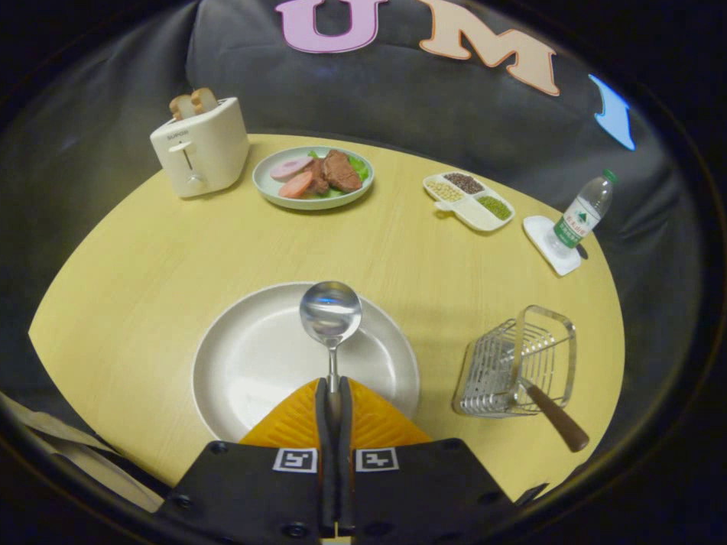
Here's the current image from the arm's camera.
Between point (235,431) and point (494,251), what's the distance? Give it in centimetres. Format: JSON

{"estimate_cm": 44.1}

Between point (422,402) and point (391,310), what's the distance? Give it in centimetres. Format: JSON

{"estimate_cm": 12.4}

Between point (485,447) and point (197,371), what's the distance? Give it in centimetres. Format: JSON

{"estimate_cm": 32.3}

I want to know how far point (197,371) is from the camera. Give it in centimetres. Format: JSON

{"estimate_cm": 18.7}

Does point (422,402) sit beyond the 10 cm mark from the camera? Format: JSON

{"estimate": true}

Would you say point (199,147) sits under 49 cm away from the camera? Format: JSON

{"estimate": true}

